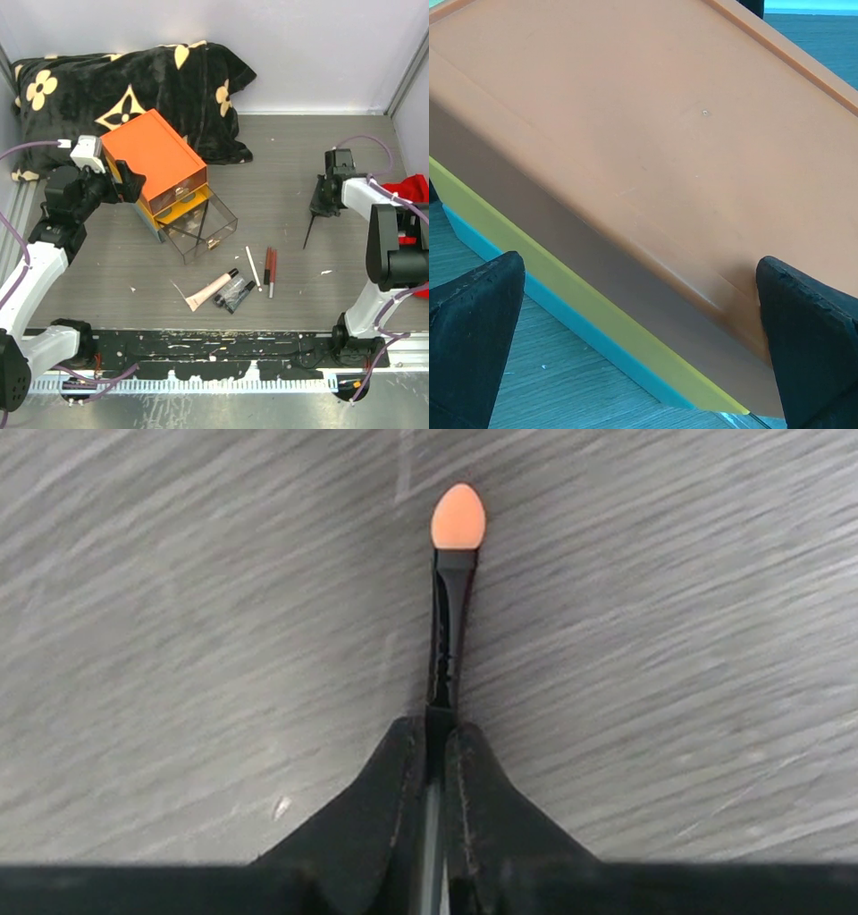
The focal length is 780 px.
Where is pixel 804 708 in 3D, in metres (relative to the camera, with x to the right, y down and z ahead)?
(0.068, 0.006, 0.139)

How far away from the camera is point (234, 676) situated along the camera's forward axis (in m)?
0.153

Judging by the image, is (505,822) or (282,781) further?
(282,781)

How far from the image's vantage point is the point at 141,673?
0.512 ft

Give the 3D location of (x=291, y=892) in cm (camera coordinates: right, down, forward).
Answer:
(-0.7, 1.0, 3.8)

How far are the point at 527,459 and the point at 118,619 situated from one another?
84mm

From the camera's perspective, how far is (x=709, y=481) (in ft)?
0.416

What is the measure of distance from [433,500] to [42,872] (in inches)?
4.27

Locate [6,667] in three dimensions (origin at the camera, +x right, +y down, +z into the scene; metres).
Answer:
(-0.086, -0.001, 0.160)

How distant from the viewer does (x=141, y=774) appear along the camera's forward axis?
0.541 feet

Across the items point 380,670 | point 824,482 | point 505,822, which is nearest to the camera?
point 505,822

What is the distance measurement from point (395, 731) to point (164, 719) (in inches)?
2.07

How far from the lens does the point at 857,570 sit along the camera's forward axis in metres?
0.129

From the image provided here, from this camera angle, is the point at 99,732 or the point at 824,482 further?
the point at 99,732

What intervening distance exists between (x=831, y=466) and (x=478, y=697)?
0.236 ft

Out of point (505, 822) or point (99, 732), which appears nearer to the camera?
point (505, 822)

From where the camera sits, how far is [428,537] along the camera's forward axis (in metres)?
0.137

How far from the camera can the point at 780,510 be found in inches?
4.99

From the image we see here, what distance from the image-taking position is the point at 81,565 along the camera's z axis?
0.149m

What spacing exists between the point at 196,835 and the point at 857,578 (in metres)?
0.138

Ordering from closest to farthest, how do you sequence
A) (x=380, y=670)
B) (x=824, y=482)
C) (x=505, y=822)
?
(x=505, y=822) → (x=824, y=482) → (x=380, y=670)

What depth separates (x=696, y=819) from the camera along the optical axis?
15.0 cm

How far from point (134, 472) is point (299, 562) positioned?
0.111ft
